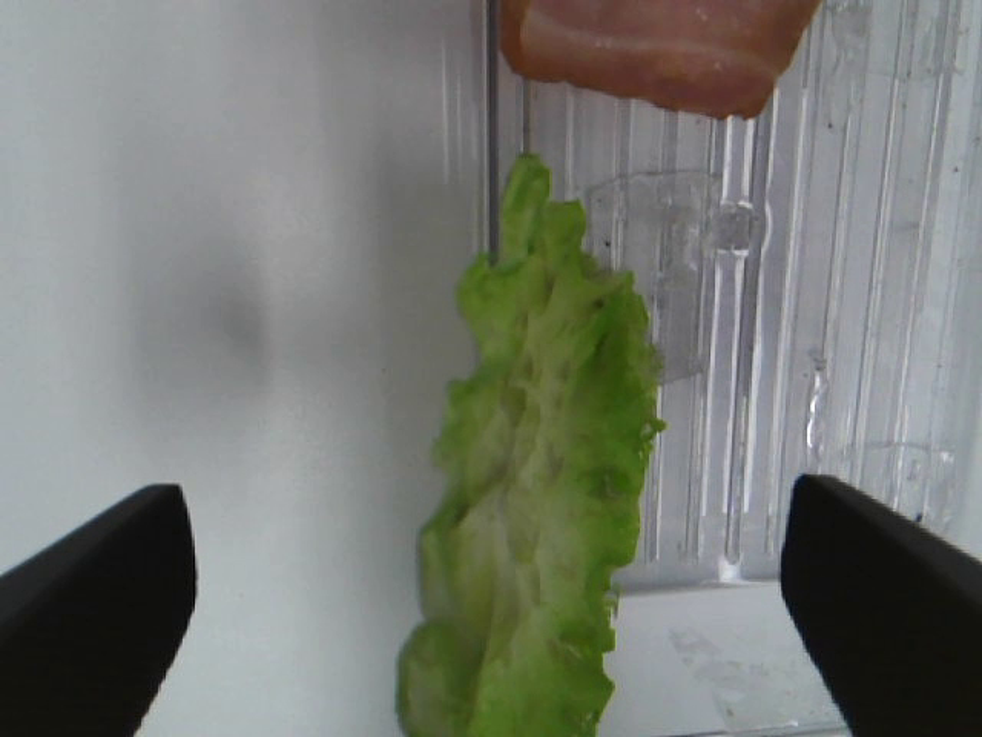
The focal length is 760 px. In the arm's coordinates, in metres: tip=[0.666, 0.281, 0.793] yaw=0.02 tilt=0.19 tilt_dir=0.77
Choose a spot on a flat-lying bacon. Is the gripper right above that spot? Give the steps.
Flat-lying bacon: at (711, 57)
Spot straight below the gripper: (483, 521)
Error right in the picture ≈ 0.057 m
Error up in the picture ≈ 0.080 m
Picture right, in the arm's axes = (cos(yaw), sin(yaw)) = (cos(0.02), sin(0.02)) = (1.000, 0.020)
Picture up, in the arm's axes = (-sin(yaw), cos(yaw)) = (-0.020, 1.000)
Move = error right · picture right + error up · picture up = 0.057 · (1.000, 0.020) + 0.080 · (-0.020, 1.000) = (0.055, 0.081) m
New position = tip + move = (0.666, 0.281) + (0.055, 0.081) = (0.721, 0.362) m
Distance to move = √(0.055² + 0.081²) = 0.098 m
Lined up (within 0.02 m)? 0.098 ≥ 0.02, so no
